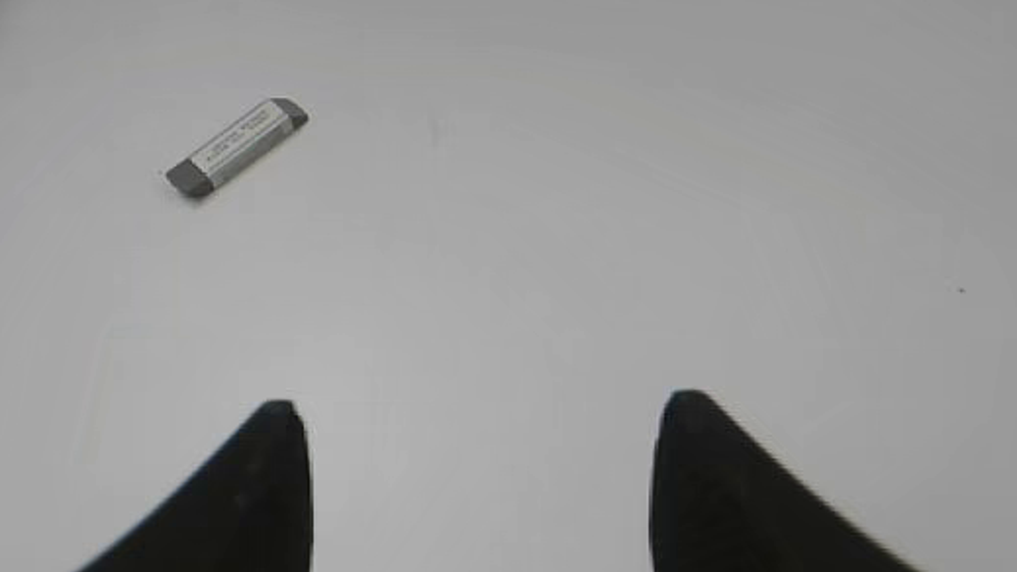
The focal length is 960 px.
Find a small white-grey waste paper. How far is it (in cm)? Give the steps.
Position in the image: (275, 120)
Endpoints: (180, 189), (295, 103)
Size in the image = √((295 − 180)² + (189 − 103)²) = 144 px
Physical size ≈ 6.2 cm
Distance = focal length × physical size / size in the image = 960 × 6.2 / 144 = 41.3 cm
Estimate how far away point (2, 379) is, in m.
0.38
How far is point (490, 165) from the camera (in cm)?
41.1
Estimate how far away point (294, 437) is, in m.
0.11
